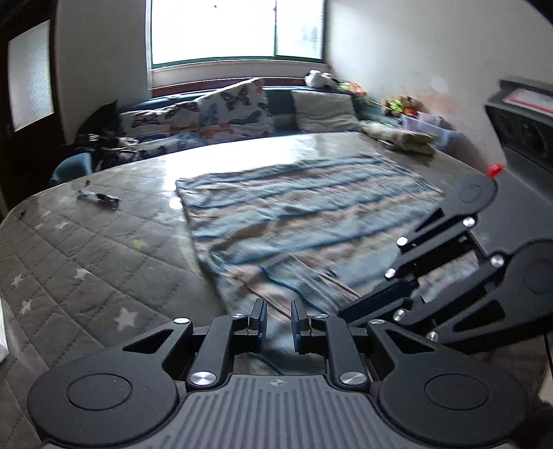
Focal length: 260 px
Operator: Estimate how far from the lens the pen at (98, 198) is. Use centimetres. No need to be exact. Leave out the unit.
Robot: 35
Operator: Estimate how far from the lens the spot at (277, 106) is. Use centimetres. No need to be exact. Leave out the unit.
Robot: 194
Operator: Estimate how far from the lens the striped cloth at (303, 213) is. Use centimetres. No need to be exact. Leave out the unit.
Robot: 32
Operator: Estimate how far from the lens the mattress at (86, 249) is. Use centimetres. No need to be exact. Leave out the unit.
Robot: 26
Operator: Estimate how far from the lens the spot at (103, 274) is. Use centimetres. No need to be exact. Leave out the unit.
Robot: 23
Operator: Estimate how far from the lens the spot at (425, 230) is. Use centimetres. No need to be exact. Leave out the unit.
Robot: 16
